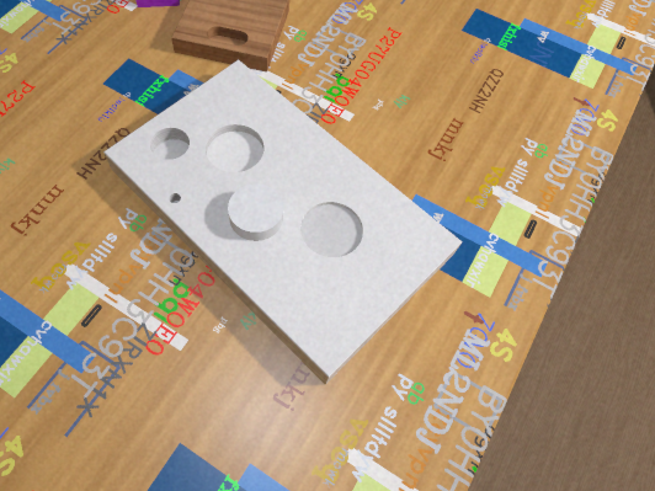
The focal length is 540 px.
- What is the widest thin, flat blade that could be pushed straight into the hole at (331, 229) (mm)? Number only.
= 38
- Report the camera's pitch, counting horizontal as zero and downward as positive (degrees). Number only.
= 63
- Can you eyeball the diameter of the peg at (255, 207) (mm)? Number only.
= 33
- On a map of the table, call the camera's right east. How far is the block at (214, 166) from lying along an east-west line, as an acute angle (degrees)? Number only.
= 44
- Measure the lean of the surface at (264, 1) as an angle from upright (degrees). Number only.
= 90
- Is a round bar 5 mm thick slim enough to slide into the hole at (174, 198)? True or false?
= True.
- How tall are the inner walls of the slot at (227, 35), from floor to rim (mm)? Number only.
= 9
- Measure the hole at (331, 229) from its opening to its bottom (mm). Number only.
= 3
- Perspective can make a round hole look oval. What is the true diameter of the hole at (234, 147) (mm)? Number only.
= 38
